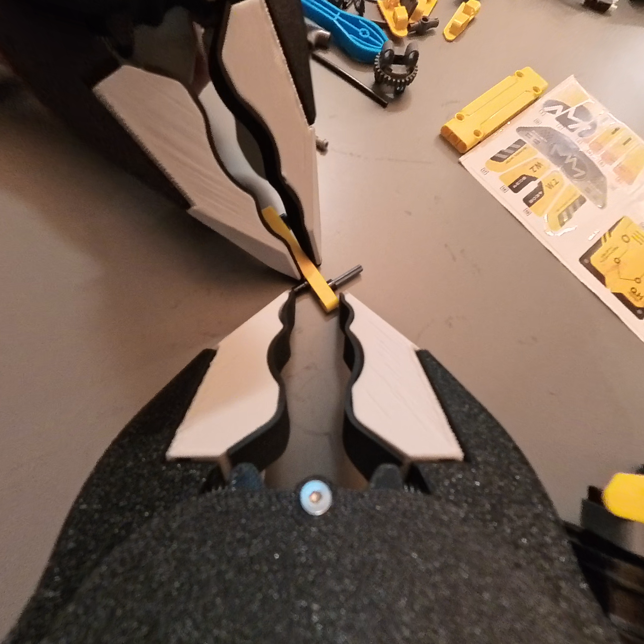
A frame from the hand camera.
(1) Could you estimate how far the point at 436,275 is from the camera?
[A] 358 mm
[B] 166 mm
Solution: B
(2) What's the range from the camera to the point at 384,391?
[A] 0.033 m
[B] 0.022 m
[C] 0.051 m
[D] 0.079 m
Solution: D
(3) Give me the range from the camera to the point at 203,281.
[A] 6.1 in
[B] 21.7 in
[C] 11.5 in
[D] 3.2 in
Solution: A
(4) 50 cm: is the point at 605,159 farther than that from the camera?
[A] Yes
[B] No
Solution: B
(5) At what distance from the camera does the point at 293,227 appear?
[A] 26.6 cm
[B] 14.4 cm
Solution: B
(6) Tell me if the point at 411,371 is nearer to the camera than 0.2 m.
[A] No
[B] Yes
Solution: B
